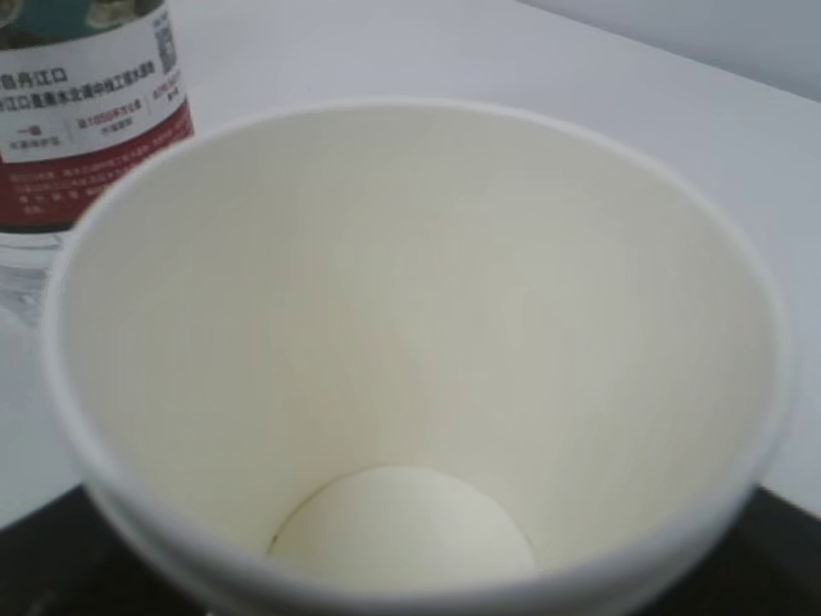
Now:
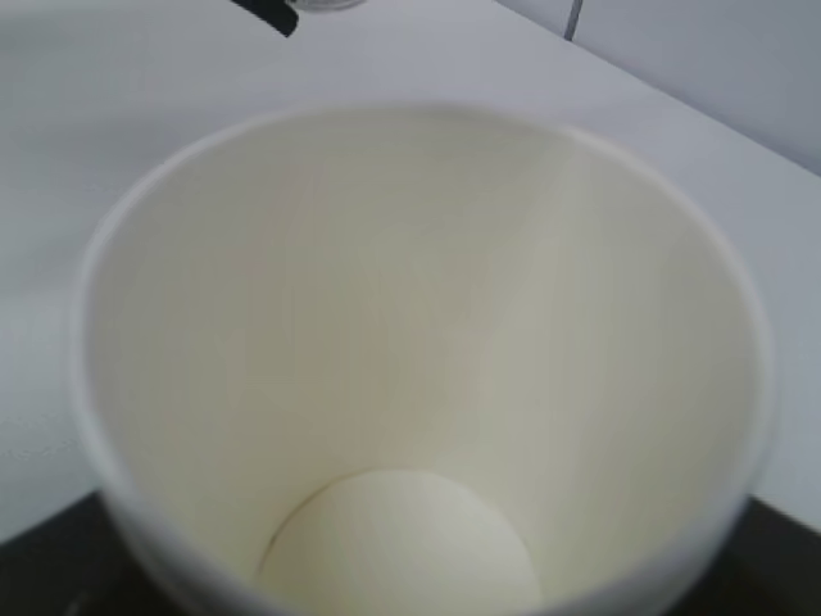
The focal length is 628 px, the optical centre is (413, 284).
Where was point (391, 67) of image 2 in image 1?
[296, 19]
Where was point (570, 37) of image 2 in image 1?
out of view
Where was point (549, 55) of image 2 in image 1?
out of view
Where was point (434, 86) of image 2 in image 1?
[341, 31]
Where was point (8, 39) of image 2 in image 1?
out of view
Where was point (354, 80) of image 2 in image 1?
[259, 32]
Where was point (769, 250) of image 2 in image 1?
[682, 131]
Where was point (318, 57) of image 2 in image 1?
[220, 17]
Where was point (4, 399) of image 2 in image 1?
out of view
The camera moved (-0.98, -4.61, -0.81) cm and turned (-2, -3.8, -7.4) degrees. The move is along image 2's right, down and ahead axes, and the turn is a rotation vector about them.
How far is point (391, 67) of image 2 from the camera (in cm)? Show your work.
In image 1: (296, 19)
Lens distortion: small
Corrected for the turn = (296, 19) rotated by (2, 3.8, 7.4) degrees = (374, -15)
Shift in y = -15 - 67 = -82 px
Pixels from centre = -15 - 284 = -299 px
Depth = (focal length * move down - pixels from centre * move ahead) / shift = (628 * (-4.61) - (-299) * (-0.81)) / (-82) = (-2895.08 - 242.19) / (-82) = -3137.27 / (-82) = 38.3 cm
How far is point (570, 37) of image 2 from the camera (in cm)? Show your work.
In image 1: out of view, so can't triangulate
Estimated depth: about 44.2 cm
